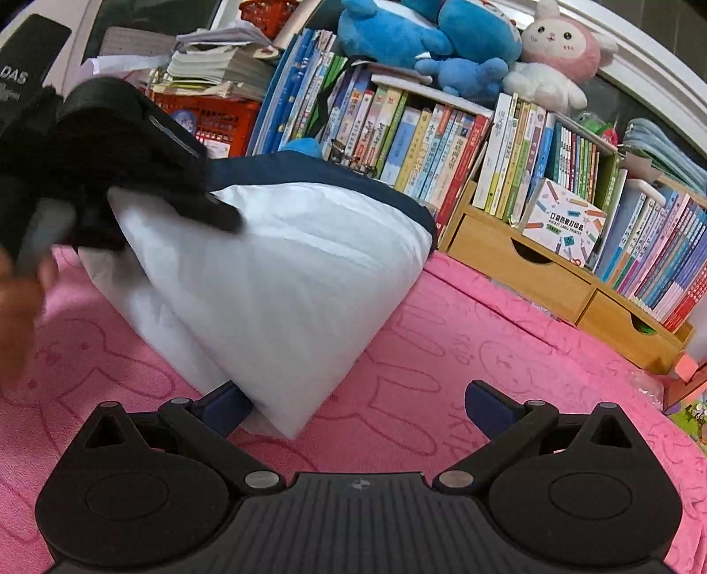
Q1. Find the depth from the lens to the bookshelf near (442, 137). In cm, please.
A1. About 44.8 cm.

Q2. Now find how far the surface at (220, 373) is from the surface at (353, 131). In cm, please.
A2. It's about 45.7 cm.

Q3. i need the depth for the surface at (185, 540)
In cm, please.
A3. 3.6 cm.

